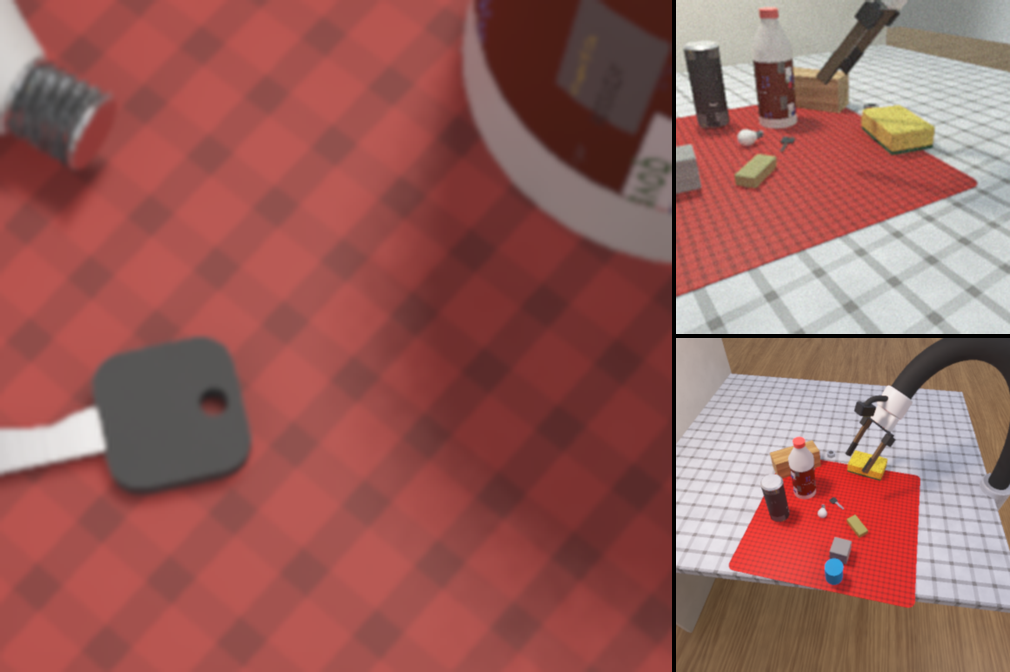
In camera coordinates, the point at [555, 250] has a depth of 271 mm.
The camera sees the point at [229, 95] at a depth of 278 mm.
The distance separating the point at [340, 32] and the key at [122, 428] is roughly 70 mm.
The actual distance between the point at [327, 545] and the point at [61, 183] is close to 66 mm.
